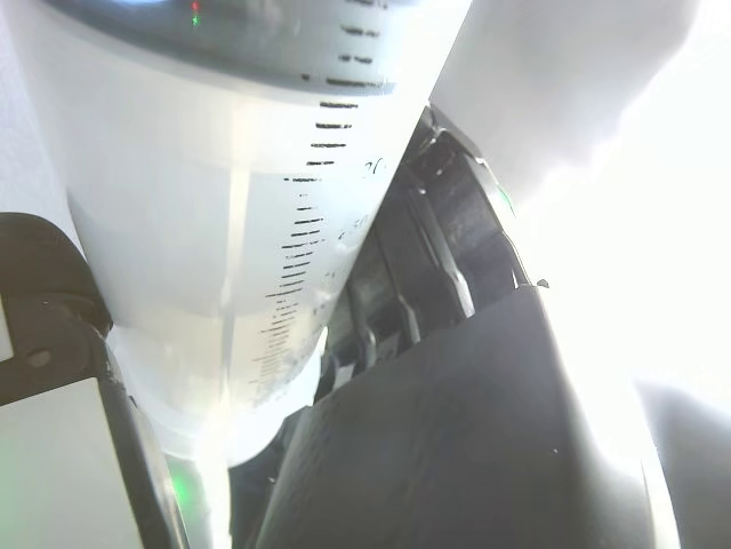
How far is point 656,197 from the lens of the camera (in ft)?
1.23

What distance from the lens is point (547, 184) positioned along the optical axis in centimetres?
38.9

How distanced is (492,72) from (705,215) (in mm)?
261

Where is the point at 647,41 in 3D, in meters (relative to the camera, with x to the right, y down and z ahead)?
(0.211, -0.197, 0.294)

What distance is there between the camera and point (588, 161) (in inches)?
14.48

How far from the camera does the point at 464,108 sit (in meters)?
0.35

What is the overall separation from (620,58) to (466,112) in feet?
0.43

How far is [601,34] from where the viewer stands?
30.0 cm

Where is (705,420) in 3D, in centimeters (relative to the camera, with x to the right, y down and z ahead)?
(52.6, 22.3, 60.1)

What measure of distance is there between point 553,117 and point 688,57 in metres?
0.11

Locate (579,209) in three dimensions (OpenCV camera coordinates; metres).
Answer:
(0.209, -0.081, 0.402)

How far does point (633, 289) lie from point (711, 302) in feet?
0.29

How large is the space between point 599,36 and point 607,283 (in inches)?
10.71

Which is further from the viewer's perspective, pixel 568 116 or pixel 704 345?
pixel 704 345

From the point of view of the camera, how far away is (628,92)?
321 millimetres

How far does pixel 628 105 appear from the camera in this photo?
32.8 cm

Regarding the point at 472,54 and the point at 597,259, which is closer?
the point at 472,54

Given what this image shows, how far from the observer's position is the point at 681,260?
1.357 ft

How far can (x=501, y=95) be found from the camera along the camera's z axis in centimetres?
34.3

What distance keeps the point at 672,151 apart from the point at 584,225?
0.10m
